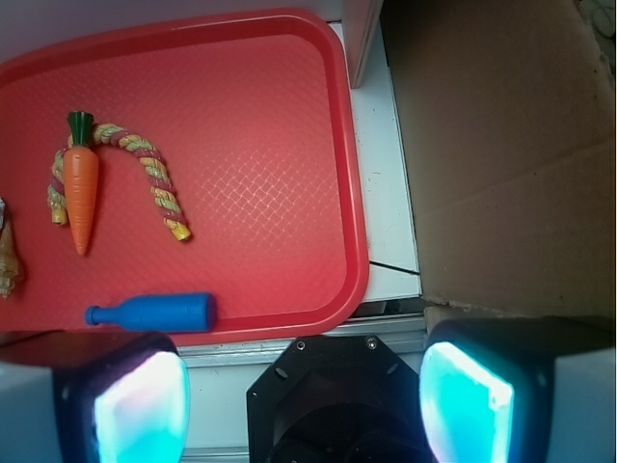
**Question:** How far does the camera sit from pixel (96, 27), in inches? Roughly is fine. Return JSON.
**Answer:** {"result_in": 12}

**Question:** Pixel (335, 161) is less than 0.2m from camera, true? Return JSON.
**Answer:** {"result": false}

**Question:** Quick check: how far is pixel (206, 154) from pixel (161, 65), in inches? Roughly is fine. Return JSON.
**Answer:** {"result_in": 4}

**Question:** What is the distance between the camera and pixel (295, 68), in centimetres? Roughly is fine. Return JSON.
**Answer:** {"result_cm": 31}

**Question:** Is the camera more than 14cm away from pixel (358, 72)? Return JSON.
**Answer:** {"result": true}

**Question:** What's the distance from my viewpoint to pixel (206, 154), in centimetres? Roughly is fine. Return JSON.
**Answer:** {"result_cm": 30}

